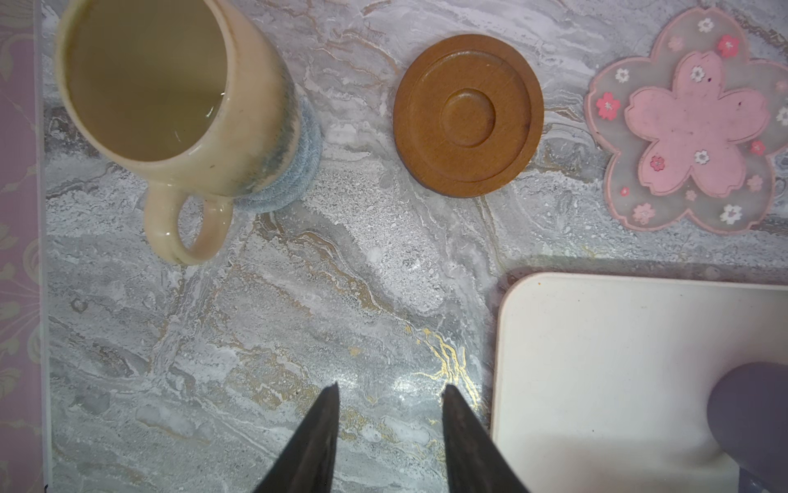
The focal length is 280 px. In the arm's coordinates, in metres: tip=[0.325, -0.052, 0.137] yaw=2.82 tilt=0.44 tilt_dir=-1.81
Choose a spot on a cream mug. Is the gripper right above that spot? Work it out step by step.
Cream mug: at (144, 80)
Spot straight below the gripper: (394, 305)
Error right in the image ≈ -0.141 m
Error up in the image ≈ 0.134 m
Image right, in the arm's axes = (cos(yaw), sin(yaw)) = (cos(2.82), sin(2.82)) = (-0.949, 0.316)
Image up, in the arm's axes = (-sin(yaw), cos(yaw)) = (-0.316, -0.949)
Move = error right × image right + error up × image up = -0.141 × (-0.949, 0.316) + 0.134 × (-0.316, -0.949) = (0.091, -0.172) m
Goal = tip + move = (0.325, -0.052) + (0.091, -0.172) = (0.416, -0.224) m
Distance to move = √(0.091² + (-0.172)²) = 0.195 m
Lined up (within 0.02 m)? 0.195 ≥ 0.02, so no
